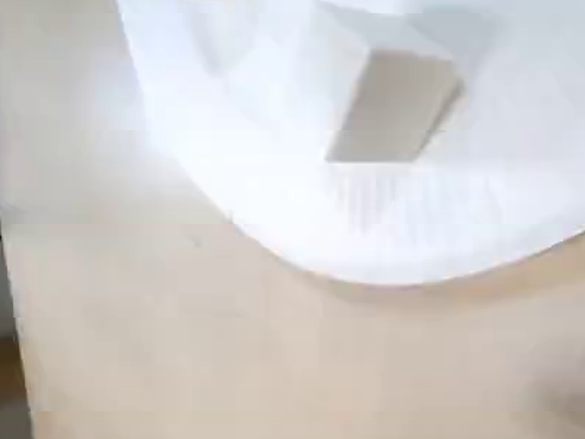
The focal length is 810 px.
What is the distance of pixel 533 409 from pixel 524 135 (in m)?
0.06

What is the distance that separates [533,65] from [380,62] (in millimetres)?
28

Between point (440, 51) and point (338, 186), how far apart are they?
0.05 metres

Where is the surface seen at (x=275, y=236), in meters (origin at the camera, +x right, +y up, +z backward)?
(-0.004, -0.004, -0.210)

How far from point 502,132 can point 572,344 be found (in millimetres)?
43

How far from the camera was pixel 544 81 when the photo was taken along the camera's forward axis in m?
0.14

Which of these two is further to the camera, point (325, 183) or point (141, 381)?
point (141, 381)

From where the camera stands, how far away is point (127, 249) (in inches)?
11.67

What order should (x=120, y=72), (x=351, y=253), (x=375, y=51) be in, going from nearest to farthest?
(x=375, y=51)
(x=351, y=253)
(x=120, y=72)

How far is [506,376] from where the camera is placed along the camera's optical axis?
162mm

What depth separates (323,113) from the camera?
0.15 meters

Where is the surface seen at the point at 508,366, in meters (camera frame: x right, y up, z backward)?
(0.045, -0.031, -0.162)

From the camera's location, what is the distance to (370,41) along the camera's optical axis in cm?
13.7

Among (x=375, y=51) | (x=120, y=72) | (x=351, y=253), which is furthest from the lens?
(x=120, y=72)

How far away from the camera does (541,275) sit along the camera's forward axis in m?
0.15

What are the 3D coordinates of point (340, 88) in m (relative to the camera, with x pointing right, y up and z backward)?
(0.008, 0.024, -0.143)

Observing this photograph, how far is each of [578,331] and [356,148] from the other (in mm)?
56

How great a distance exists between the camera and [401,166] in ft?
0.56

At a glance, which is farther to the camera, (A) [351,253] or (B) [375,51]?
(A) [351,253]

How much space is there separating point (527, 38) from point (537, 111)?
0.54 inches

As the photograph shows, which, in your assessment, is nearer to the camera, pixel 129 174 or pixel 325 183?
pixel 325 183

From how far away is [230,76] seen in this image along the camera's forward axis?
215 millimetres

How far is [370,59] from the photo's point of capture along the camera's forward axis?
0.14m
